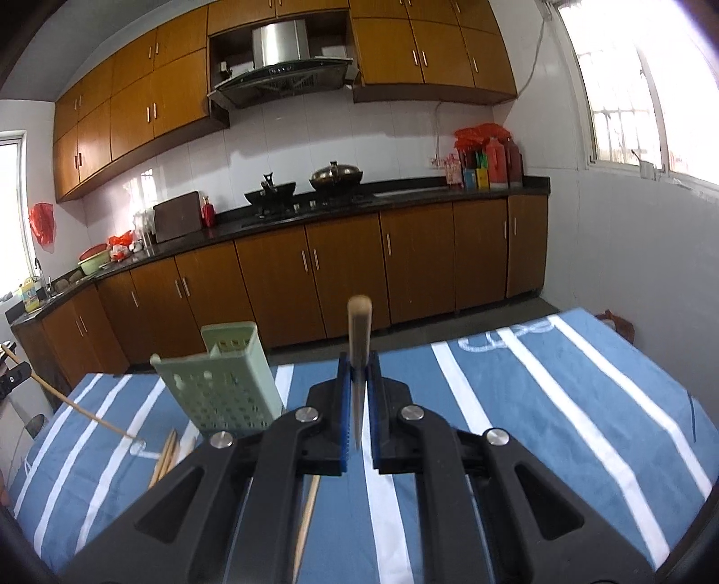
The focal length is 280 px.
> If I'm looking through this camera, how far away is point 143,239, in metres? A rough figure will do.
Around 1.58m.
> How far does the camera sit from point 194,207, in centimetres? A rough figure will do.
Around 163cm.
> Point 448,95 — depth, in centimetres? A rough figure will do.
Around 148cm.
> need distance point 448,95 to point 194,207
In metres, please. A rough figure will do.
Around 1.94m.
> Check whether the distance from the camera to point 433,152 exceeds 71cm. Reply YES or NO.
YES.
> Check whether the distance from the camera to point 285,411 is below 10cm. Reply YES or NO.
NO.
